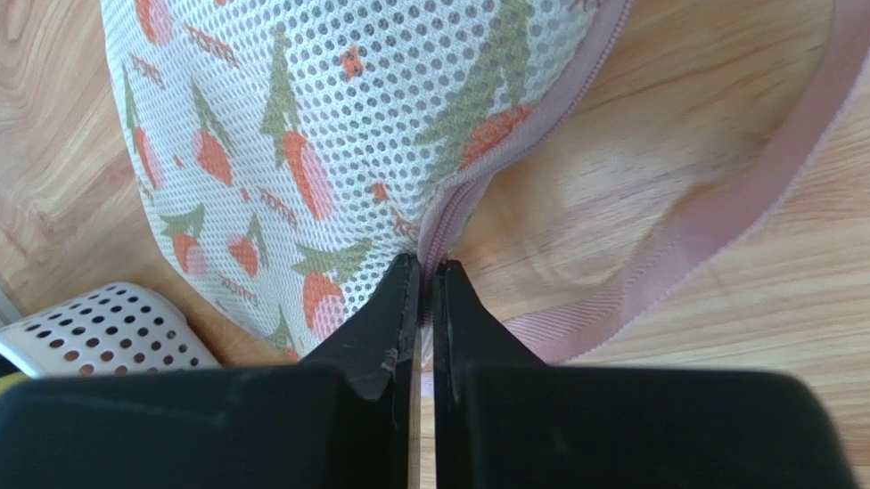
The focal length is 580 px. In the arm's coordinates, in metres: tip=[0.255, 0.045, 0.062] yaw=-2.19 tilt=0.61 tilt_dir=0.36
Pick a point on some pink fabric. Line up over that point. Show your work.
Pink fabric: pixel (564, 331)
Spot straight below the gripper: (511, 183)
Offset right in the picture ≈ 0.024 m
Offset up in the picture ≈ -0.055 m
Picture right, in the arm's axes = (cos(yaw), sin(yaw)) = (cos(-2.19), sin(-2.19)) = (-0.580, -0.814)
Picture up, in the arm's axes = (-sin(yaw), cos(yaw)) = (0.814, -0.580)
Move = offset right × picture right + offset up × picture up = 0.024 × (-0.580, -0.814) + (-0.055) × (0.814, -0.580) = (-0.059, 0.012) m
Goal = tip + move = (0.255, 0.045) + (-0.059, 0.012) = (0.196, 0.057) m
Distance to move = √((-0.059)² + 0.012²) = 0.060 m
Lined up already (within 0.02 m)? 0.060 ≥ 0.02, so no
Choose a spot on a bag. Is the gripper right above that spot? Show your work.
Bag: pixel (362, 28)
Spot straight below the gripper: (511, 183)
Offset right in the picture ≈ -0.015 m
Offset up in the picture ≈ 0.061 m
Picture right, in the arm's axes = (cos(yaw), sin(yaw)) = (cos(-2.19), sin(-2.19)) = (-0.580, -0.814)
Picture up, in the arm's axes = (-sin(yaw), cos(yaw)) = (0.814, -0.580)
Move = offset right × picture right + offset up × picture up = -0.015 × (-0.580, -0.814) + 0.061 × (0.814, -0.580) = (0.058, -0.023) m
Goal = tip + move = (0.255, 0.045) + (0.058, -0.023) = (0.313, 0.022) m
Distance to move = √(0.058² + (-0.023)²) = 0.062 m
Lined up (within 0.02 m)? 0.062 ≥ 0.02, so no
